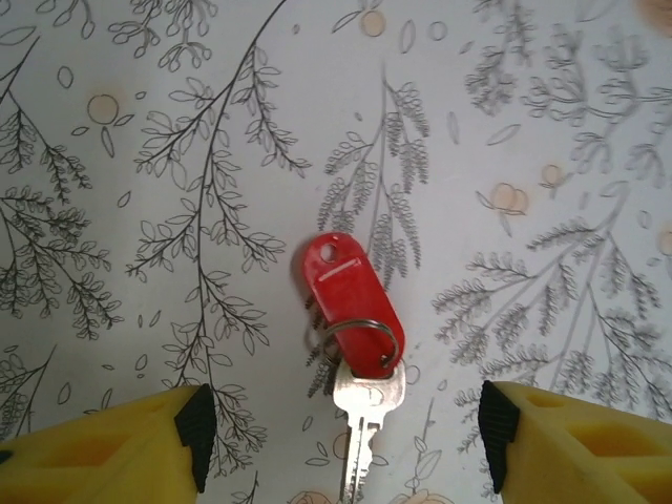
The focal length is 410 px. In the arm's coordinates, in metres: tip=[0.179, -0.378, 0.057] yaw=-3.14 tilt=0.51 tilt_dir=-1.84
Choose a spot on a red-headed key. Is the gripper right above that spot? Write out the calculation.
Red-headed key: at (347, 286)
Where the gripper would land: (328, 363)
Offset right in the picture ≈ 0.005 m
Offset up in the picture ≈ 0.026 m
Picture right, in the arm's axes = (cos(yaw), sin(yaw)) = (cos(-3.14), sin(-3.14)) = (-1.000, -0.002)
Picture up, in the arm's axes = (-sin(yaw), cos(yaw)) = (0.002, -1.000)
Move = offset right × picture right + offset up × picture up = 0.005 × (-1.000, -0.002) + 0.026 × (0.002, -1.000) = (-0.005, -0.026) m
Goal = tip + move = (0.179, -0.378) + (-0.005, -0.026) = (0.174, -0.404) m
Distance to move = √((-0.005)² + (-0.026)²) = 0.026 m
Lined up (within 0.02 m)? 0.026 ≥ 0.02, so no
